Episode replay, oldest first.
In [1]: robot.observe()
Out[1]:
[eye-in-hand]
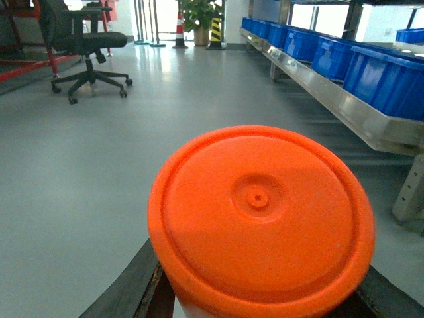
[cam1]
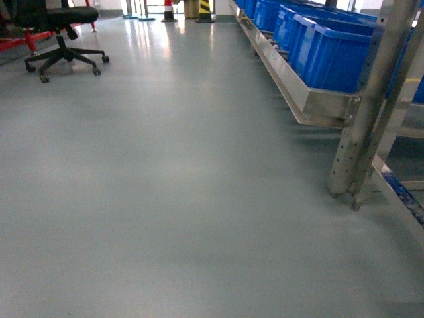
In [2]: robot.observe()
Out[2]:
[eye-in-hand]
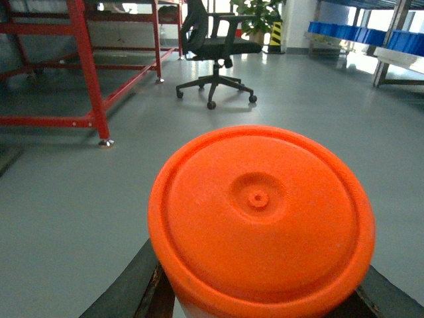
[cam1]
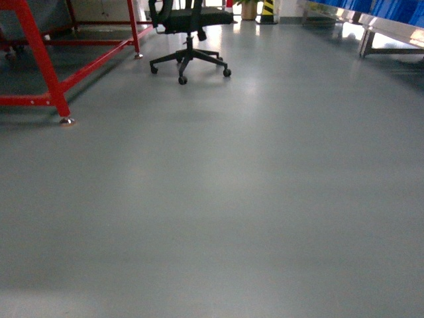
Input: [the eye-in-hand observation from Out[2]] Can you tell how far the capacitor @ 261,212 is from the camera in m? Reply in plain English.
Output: That's 0.064 m.
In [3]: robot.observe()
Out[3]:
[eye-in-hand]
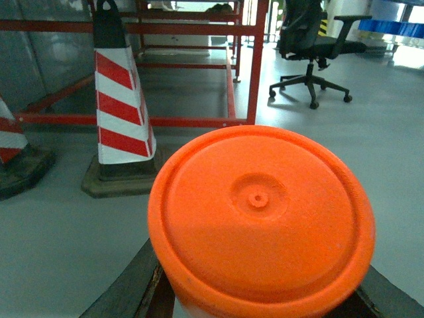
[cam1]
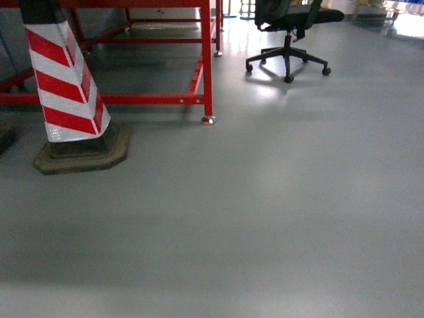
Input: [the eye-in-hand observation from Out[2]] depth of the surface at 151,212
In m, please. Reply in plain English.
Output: Close to 0.064 m.
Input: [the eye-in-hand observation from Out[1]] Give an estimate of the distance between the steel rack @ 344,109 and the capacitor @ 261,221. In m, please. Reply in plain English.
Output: Approximately 1.066 m.
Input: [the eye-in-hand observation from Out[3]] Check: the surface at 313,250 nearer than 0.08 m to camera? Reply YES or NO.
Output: YES
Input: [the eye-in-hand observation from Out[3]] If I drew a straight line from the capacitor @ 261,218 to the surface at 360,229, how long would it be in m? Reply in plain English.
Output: approx 0.022 m
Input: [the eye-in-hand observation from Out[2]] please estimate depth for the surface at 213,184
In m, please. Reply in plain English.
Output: I'd estimate 0.065 m.
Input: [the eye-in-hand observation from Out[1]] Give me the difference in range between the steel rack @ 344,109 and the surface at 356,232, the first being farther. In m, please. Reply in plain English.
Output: Around 0.935 m deeper.
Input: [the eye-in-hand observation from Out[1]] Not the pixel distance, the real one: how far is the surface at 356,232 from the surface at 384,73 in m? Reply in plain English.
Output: Somewhere around 0.972 m.
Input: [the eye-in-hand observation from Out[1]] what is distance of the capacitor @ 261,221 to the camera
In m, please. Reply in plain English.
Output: It's roughly 0.063 m from the lens.
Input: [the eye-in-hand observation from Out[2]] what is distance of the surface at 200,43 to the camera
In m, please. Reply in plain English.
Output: 1.812 m, roughly.
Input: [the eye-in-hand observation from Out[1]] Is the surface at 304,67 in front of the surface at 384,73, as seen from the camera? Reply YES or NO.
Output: NO
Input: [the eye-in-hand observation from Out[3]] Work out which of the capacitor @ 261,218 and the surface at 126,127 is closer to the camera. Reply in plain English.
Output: The capacitor @ 261,218 is closer to the camera.
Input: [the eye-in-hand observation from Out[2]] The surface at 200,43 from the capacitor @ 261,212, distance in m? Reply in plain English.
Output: Close to 1.943 m.
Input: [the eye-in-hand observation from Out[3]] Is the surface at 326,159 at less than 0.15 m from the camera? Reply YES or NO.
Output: YES
